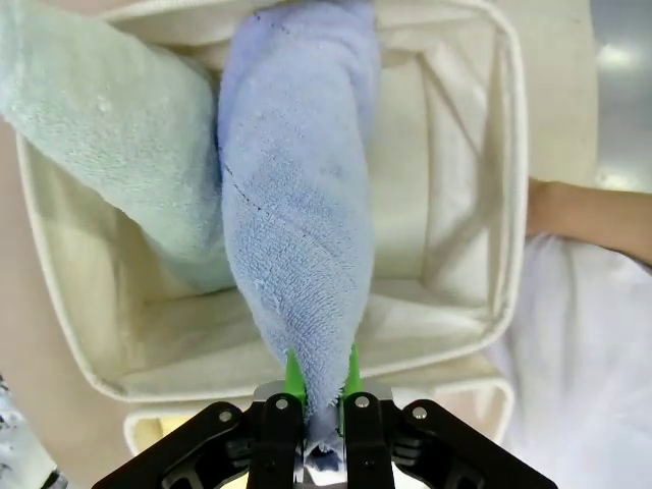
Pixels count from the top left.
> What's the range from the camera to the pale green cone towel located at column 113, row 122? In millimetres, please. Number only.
133
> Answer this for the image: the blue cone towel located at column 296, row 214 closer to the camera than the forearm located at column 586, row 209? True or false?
True.
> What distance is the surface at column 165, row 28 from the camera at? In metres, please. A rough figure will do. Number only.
0.16
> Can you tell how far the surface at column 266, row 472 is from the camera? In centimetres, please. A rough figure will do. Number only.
8
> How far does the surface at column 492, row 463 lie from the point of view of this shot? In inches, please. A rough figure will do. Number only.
3
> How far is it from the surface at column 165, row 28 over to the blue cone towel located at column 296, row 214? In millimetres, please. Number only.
129
